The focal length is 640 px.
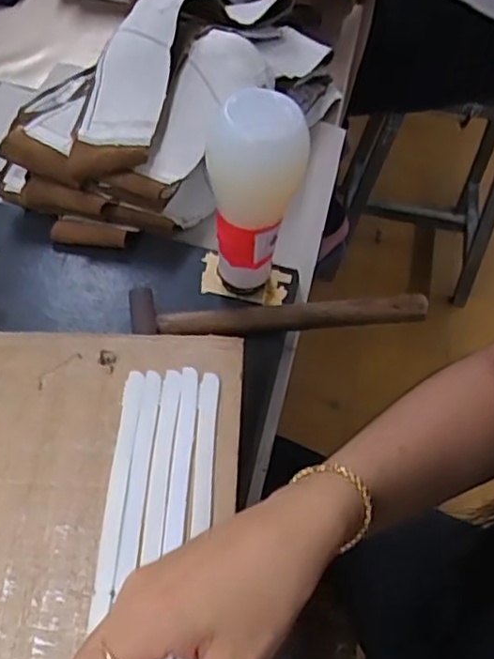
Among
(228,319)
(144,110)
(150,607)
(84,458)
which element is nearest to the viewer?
(150,607)

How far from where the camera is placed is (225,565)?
0.26m

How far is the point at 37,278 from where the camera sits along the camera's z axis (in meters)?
0.56

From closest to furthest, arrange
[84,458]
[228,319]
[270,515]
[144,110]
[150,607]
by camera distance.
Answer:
[150,607], [270,515], [84,458], [228,319], [144,110]

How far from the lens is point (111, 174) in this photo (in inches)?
22.38

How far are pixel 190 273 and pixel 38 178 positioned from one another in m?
0.16

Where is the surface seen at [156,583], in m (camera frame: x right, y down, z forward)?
(-0.038, 0.108, 0.265)

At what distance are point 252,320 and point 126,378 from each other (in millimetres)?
128

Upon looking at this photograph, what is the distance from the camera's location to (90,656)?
0.25 meters

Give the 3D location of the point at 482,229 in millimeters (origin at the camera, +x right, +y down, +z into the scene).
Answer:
(506, -213, 1410)

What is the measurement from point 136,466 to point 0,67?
55.4 centimetres

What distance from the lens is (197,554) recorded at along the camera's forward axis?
0.28 m

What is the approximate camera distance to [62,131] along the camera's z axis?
23.05 inches

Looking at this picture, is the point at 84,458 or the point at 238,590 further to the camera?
the point at 84,458

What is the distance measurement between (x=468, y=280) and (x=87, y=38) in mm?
1031

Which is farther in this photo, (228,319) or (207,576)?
(228,319)

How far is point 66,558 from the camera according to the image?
1.256 feet

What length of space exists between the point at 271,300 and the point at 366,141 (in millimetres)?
1076

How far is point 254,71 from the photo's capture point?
0.61 metres

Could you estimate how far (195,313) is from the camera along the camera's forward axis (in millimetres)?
532

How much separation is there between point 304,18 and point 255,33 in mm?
153

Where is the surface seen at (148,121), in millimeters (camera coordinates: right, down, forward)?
(-88, -185, 586)

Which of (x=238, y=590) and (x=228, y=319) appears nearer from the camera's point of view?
(x=238, y=590)
